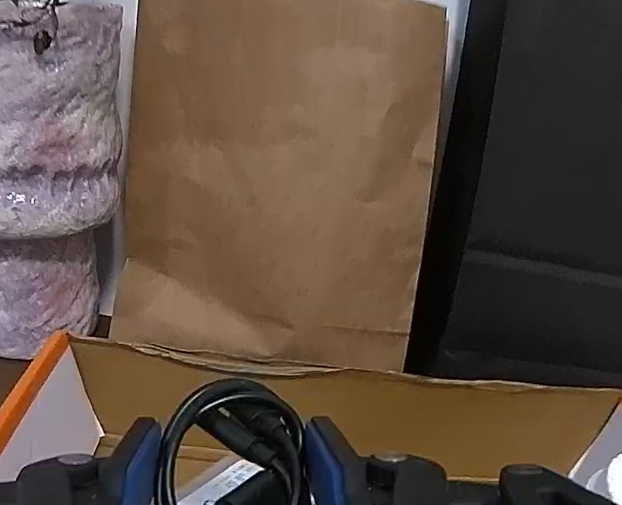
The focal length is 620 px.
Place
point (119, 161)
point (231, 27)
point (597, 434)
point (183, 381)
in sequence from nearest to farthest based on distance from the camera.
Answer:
point (183, 381) < point (597, 434) < point (231, 27) < point (119, 161)

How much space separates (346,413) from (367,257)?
0.362 feet

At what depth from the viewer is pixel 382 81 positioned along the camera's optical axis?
1.231ft

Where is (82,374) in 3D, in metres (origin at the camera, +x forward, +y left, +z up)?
(0.307, 0.121, -0.065)

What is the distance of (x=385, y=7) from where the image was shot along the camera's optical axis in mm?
365

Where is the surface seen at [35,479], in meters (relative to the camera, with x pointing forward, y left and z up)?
(0.086, 0.043, -0.036)

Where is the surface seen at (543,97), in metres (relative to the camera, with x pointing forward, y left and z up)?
(0.326, -0.134, 0.088)

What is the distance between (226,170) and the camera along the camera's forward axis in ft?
1.288

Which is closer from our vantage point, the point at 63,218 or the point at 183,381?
the point at 183,381

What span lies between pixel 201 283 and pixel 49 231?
112 mm

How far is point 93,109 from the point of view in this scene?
0.357m

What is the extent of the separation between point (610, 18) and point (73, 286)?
0.386 m

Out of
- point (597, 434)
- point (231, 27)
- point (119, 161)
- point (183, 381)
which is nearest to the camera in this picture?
point (183, 381)

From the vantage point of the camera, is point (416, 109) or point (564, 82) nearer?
point (564, 82)

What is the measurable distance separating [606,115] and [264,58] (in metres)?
0.213

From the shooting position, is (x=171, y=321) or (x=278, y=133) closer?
(x=278, y=133)

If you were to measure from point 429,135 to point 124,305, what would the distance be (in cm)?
24.0

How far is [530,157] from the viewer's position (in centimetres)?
33.6

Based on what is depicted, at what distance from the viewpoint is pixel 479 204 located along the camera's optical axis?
344 mm

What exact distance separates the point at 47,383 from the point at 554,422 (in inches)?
11.03

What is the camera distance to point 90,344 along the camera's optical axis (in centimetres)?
30.2

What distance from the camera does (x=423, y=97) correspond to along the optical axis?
0.382 meters

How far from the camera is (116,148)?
39.5 centimetres
